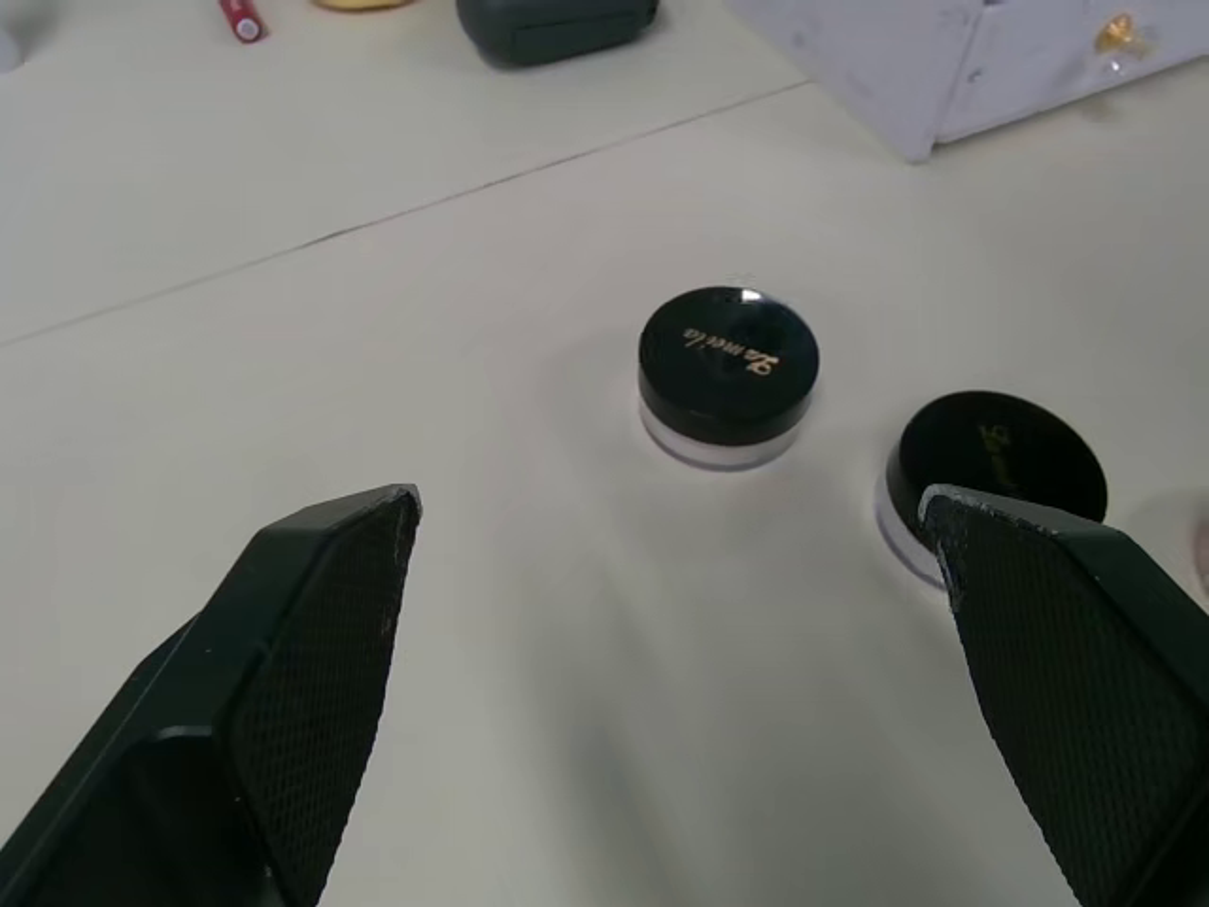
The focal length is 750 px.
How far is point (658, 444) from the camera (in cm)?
22.9
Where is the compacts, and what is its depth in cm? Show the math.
Position in the image: (728, 371)
Edge pixels: (639, 366), (818, 366)
Size in the image = 818 - 639 = 179 px
Physical size ~ 5.2 cm
Depth = focal length * physical size / size in the image = 750 * 5.2 / 179 = 21.8 cm
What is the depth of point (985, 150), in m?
0.312
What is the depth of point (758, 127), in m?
0.332
